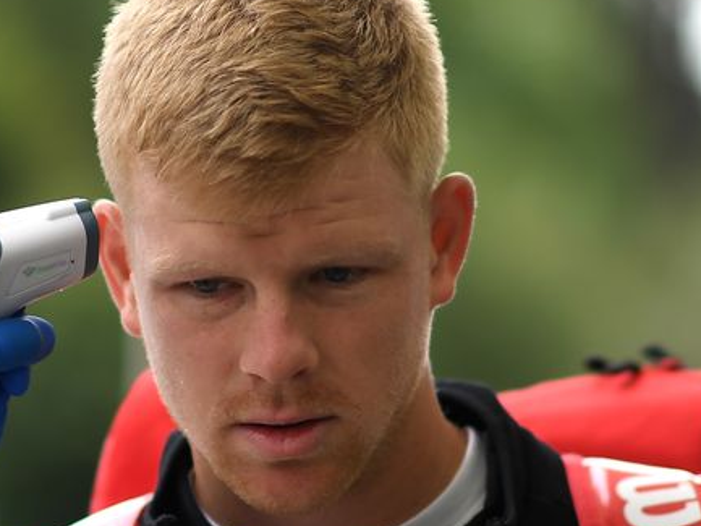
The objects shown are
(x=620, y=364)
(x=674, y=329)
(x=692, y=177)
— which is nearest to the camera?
(x=620, y=364)

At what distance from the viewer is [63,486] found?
41.3 metres

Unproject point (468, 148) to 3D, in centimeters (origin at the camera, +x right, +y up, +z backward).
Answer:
(144, 140, -4387)

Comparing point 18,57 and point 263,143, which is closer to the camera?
point 263,143

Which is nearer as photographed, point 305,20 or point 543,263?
point 305,20

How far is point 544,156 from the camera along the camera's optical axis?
47024 mm

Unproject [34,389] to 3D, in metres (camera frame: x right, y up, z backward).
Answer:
(-3.67, -1.47, -41.70)

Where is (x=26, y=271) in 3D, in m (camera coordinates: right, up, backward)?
(-0.41, -0.01, -4.50)

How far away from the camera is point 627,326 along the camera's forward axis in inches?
1649

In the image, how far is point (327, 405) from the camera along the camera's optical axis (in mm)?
4428

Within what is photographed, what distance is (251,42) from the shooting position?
178 inches

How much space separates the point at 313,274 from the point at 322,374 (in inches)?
4.9

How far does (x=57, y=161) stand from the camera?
50584 mm

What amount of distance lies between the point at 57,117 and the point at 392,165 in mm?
46908

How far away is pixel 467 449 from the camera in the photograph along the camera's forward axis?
4859mm

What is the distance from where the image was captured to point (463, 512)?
4.70 m

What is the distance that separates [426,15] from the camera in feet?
16.2

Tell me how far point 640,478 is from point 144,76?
2.71ft

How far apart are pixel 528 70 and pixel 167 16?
143 feet

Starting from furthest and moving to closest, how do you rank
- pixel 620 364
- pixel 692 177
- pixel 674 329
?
pixel 692 177 > pixel 674 329 > pixel 620 364

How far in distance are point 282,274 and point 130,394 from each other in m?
1.30

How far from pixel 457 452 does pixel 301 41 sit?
0.65 m
